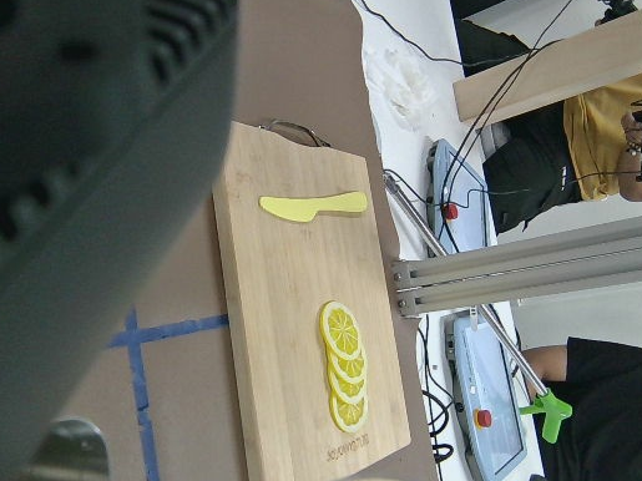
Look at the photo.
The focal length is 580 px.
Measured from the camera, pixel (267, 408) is 18.3 inches away.
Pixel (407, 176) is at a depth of 40.7 inches.
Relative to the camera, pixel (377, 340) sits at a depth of 24.2 inches.
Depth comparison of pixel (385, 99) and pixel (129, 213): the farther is pixel (385, 99).
